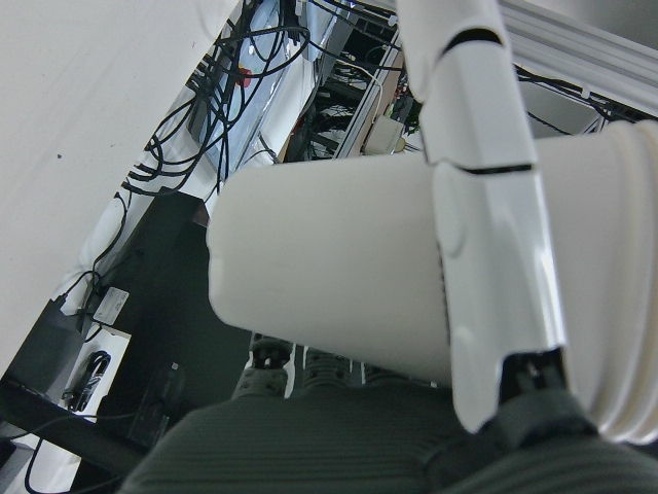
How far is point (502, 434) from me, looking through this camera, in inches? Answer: 2.8 inches
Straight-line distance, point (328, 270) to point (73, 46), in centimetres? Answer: 35.3 centimetres
